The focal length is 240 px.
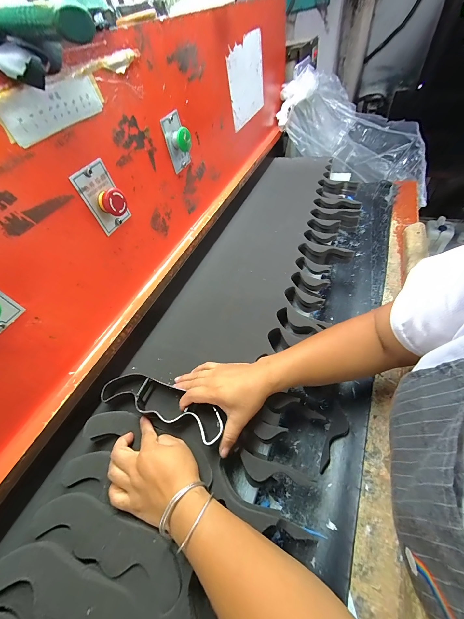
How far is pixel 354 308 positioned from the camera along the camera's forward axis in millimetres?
566

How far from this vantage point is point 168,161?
0.459 metres

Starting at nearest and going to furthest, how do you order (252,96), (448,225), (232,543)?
(232,543)
(252,96)
(448,225)

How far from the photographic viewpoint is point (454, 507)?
0.518 feet

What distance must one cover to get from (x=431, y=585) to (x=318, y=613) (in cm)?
10.0

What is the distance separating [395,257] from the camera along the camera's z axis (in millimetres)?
635

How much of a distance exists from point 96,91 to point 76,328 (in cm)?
32.7

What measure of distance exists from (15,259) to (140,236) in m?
0.198

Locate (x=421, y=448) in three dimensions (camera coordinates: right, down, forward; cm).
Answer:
(17.9, 13.1, 22.3)

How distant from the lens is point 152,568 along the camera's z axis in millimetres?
275

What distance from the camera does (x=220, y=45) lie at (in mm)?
491

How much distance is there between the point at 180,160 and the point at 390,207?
26.73 inches

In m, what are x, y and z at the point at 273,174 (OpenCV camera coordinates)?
(0.158, -0.515, 0.904)

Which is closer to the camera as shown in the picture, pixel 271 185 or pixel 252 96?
pixel 252 96

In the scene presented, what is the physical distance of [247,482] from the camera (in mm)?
365

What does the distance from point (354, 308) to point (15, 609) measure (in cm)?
70.8

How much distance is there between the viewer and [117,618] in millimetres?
258

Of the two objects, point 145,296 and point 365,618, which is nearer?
point 365,618

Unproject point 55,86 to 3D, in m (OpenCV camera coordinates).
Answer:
(-0.200, -0.253, 0.268)

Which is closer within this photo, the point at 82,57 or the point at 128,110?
the point at 82,57

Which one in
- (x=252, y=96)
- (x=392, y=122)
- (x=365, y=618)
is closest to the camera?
(x=365, y=618)

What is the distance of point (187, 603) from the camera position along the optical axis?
0.848 feet

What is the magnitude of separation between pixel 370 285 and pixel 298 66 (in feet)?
2.685
